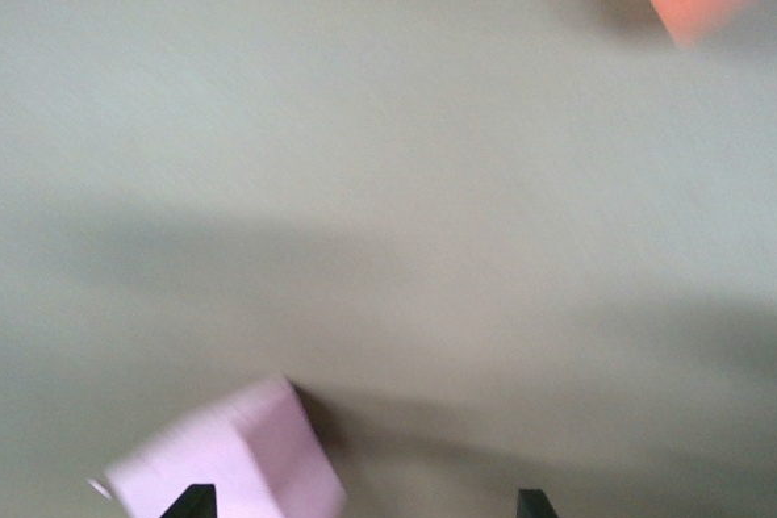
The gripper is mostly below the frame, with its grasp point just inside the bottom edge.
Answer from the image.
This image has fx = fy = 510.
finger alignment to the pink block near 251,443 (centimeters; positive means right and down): -4.4, -1.5
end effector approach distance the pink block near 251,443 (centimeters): 2.5
